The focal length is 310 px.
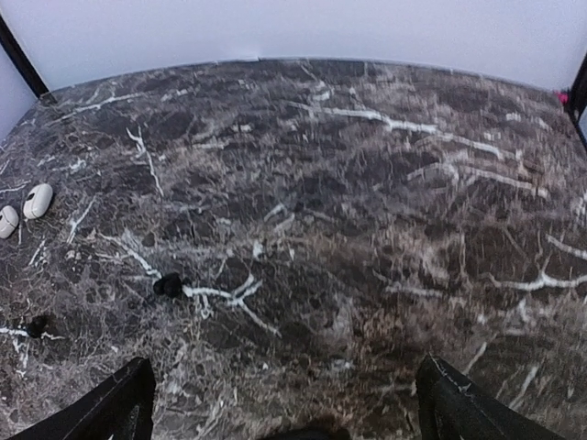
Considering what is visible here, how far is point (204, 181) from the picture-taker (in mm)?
327

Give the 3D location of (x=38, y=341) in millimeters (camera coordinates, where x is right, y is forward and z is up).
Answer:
(-264, 248, -129)

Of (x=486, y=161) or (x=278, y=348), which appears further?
(x=486, y=161)

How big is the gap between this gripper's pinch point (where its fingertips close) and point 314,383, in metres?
0.131

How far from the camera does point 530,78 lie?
0.366 metres

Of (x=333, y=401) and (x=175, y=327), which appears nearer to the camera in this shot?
(x=333, y=401)

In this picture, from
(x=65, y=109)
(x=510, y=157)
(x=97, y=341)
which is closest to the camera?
(x=97, y=341)

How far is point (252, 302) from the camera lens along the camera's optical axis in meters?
0.247

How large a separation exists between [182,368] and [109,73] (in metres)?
0.641

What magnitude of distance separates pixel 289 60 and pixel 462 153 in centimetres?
29.4

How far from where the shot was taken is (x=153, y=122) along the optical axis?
1.330 ft

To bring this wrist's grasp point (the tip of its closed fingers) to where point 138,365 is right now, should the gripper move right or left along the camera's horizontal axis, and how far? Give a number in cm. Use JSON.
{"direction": "left", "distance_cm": 4.7}

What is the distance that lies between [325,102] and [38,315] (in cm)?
42.5

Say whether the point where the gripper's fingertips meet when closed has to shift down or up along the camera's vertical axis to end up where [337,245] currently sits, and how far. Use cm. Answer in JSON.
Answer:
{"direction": "up", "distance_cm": 3.1}

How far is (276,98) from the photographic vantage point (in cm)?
38.9

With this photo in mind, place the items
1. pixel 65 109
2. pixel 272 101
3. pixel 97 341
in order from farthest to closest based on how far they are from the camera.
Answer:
pixel 65 109 → pixel 272 101 → pixel 97 341

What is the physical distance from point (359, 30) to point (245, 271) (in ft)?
1.277

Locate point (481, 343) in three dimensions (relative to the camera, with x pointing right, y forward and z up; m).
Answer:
(0.152, 0.198, -0.095)

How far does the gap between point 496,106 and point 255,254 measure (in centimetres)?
36.1

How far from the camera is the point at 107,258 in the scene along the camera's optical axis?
0.291m

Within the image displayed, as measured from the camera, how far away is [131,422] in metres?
0.078

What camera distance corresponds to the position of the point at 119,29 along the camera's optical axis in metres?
0.472

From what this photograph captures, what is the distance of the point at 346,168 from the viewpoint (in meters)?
0.308

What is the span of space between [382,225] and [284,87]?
242 millimetres

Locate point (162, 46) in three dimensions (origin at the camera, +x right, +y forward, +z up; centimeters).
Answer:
(-22.9, 49.8, 32.8)

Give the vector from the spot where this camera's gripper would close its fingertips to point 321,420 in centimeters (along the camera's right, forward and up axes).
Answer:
(2.5, 9.7, -8.9)

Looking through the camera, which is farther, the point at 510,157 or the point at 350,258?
the point at 510,157
